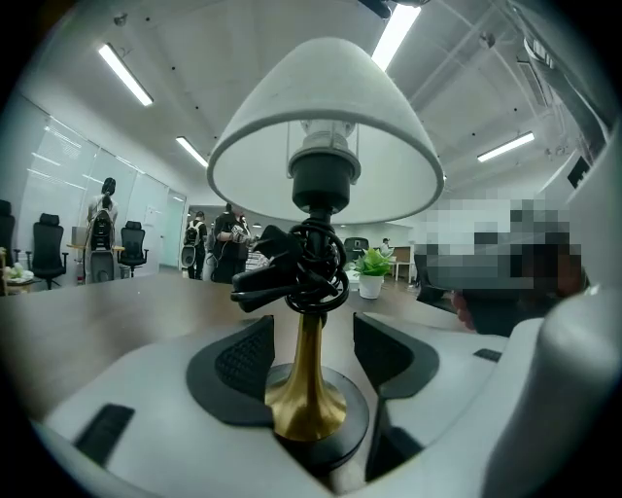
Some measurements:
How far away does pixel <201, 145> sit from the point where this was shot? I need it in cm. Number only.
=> 295.5
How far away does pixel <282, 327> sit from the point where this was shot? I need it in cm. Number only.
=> 34.2
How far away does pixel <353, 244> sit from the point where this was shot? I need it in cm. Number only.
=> 167.9
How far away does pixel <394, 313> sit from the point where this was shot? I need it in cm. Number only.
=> 42.3
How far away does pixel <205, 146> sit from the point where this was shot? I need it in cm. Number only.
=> 304.1
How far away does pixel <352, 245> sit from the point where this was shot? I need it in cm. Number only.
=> 167.6
